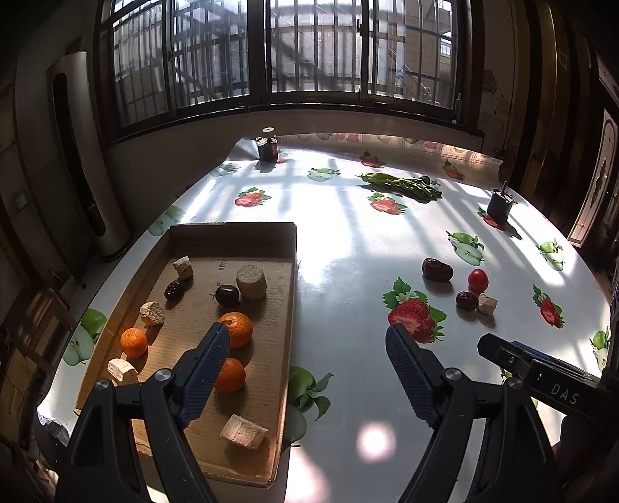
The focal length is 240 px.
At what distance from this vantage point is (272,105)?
1105mm

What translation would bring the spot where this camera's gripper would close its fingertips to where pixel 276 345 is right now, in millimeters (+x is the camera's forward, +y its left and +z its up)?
(91, 31, -48)

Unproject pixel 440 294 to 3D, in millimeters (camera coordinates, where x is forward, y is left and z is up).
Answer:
(267, -168, -43)

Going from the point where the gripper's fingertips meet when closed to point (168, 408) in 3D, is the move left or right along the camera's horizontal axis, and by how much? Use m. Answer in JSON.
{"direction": "left", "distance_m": 0.045}

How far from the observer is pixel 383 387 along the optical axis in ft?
0.613

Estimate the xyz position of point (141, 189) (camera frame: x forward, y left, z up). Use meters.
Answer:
(1.455, 1.302, 0.554)

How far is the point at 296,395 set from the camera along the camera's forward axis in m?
0.185

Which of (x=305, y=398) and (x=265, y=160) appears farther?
(x=265, y=160)

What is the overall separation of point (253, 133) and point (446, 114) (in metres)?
1.167

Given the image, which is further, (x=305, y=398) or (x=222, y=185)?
(x=222, y=185)

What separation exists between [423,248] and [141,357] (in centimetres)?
40.2

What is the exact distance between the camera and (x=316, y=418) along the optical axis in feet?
0.553

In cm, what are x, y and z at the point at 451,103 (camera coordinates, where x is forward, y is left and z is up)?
(105.0, -89.8, 99.2)

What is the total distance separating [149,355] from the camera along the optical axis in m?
0.201

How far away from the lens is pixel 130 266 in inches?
11.12

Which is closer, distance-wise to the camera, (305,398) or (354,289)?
(305,398)

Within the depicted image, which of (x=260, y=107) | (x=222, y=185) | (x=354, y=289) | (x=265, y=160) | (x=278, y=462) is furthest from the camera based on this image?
(x=260, y=107)

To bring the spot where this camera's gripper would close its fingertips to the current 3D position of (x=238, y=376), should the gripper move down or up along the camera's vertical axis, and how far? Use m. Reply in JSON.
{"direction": "down", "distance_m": 0.061}

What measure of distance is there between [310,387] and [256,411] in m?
0.053

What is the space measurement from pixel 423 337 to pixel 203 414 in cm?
23.0

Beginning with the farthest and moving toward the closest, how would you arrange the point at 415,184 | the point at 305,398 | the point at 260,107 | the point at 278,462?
1. the point at 260,107
2. the point at 415,184
3. the point at 305,398
4. the point at 278,462

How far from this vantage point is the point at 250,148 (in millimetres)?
656

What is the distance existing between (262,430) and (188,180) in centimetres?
164.7

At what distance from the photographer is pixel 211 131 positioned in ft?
3.922

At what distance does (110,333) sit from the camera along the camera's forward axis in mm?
189

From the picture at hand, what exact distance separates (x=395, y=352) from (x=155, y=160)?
180.3 centimetres

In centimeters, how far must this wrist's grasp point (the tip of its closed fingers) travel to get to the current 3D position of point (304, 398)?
10.0
